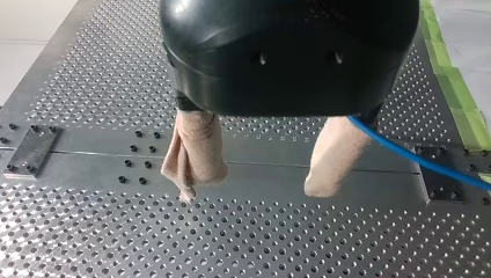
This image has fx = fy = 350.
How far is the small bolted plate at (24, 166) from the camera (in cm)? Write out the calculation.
Physical span ≈ 9.6 cm
Opposite edges: (17, 177), (48, 127)
Span in pixels = √((48 - 17)² + (177 - 127)²) = 59 px
Distance from the camera = focal length · physical span / span in pixels = 350 · 9.6 / 59 = 56.9 cm
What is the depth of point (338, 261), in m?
0.45
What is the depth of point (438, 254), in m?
0.46
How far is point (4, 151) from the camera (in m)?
0.56
